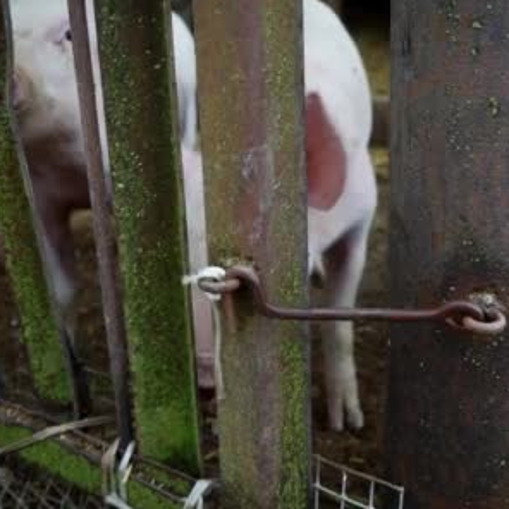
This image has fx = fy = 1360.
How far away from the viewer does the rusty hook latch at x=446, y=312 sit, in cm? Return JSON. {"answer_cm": 79.2}
